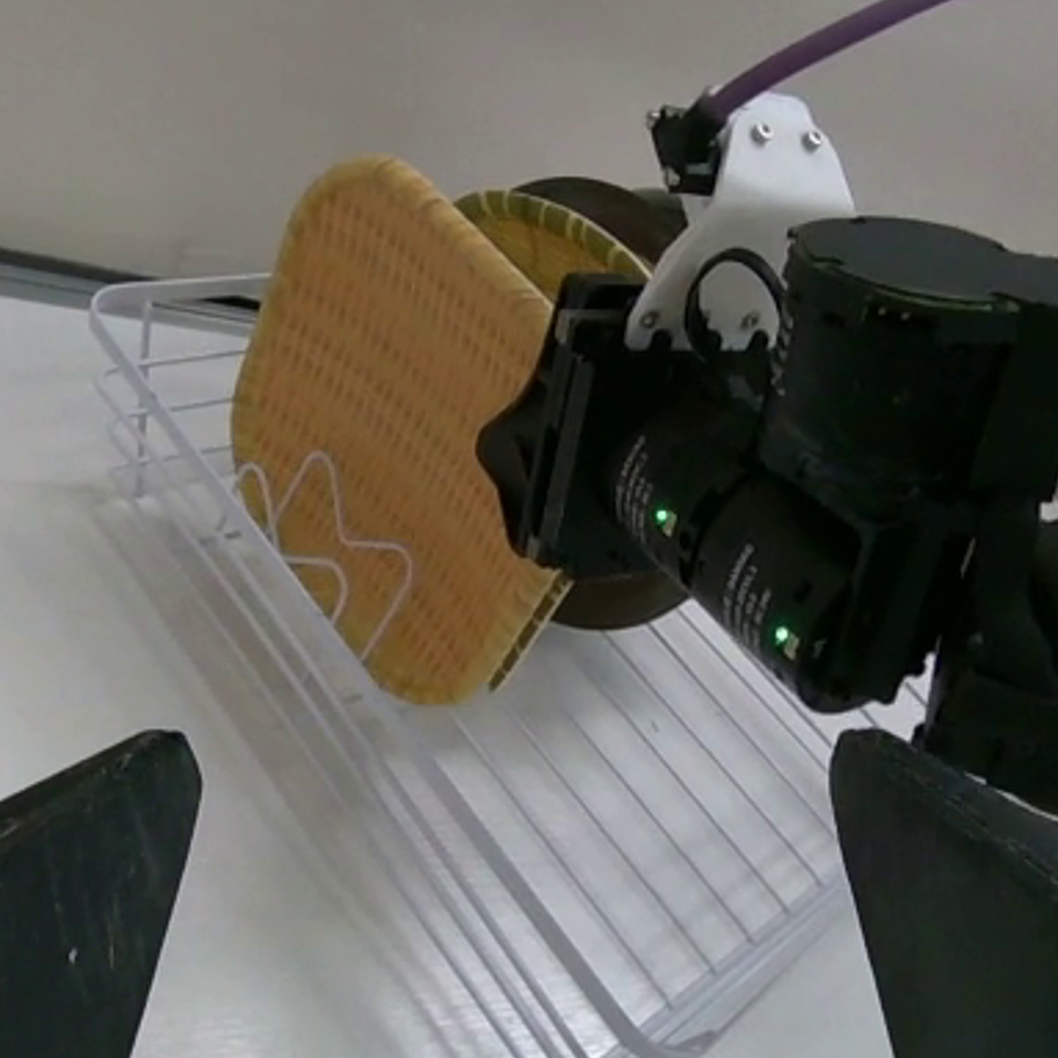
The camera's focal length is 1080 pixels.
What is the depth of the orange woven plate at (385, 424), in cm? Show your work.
Real size ≈ 23.2 cm
Edge pixels: (381, 158), (408, 701)
Size in the image = √((408 − 381)² + (701 − 158)²) = 544 px
Depth = focal length × real size / size in the image = 1080 × 23.2 / 544 = 46.1 cm
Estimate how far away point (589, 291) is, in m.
0.32
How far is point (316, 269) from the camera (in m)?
0.48
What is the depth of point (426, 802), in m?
0.51
